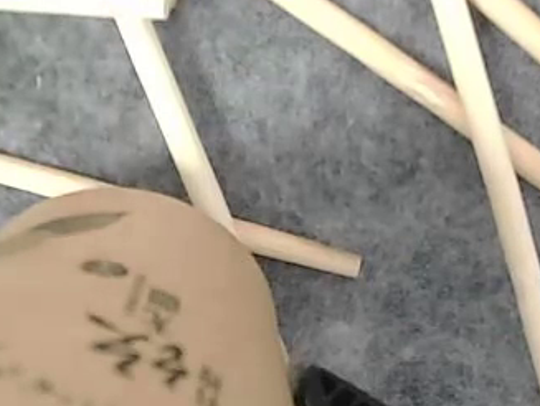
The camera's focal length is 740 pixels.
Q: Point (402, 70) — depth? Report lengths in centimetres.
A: 14.0 cm.
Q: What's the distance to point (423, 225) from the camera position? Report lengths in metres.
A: Looks like 0.142 m.
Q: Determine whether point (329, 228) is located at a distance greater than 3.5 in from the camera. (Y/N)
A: Y
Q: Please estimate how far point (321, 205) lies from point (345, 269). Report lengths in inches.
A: I'd say 0.5 in.
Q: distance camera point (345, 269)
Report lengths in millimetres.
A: 143 mm.
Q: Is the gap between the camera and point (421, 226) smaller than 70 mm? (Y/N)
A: N
